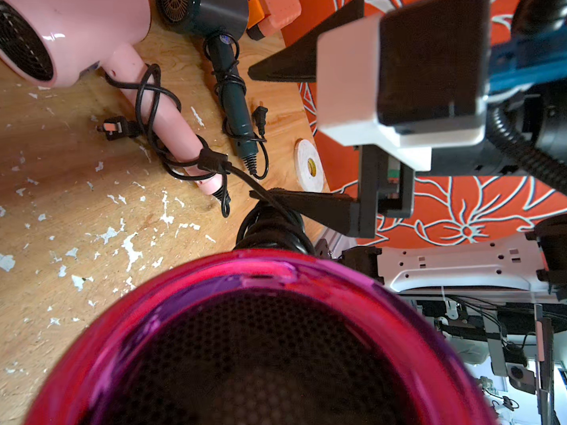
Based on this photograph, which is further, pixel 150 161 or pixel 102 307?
pixel 150 161

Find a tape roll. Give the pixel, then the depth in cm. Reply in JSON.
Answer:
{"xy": [310, 166], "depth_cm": 63.8}

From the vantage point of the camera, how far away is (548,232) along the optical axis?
0.386 metres

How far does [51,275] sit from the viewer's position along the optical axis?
0.196 metres

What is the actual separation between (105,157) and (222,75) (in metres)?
0.197

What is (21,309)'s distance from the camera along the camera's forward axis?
17.8cm

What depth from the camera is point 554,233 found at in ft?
1.251

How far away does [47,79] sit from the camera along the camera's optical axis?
0.191m

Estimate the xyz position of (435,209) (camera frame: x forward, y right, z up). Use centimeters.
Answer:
(72.8, 38.3, 0.7)

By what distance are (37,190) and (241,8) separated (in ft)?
1.102

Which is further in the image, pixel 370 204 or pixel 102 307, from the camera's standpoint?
pixel 102 307

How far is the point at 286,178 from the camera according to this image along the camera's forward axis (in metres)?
0.545

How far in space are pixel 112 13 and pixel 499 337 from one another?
98.4cm

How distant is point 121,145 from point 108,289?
0.135 meters

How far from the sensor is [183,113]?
338mm

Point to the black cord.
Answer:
[270, 226]

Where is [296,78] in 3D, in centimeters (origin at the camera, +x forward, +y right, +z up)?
(16.2, 0.7, 7.6)

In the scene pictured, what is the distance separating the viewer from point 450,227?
72.9 cm

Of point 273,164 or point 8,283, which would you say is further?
point 273,164
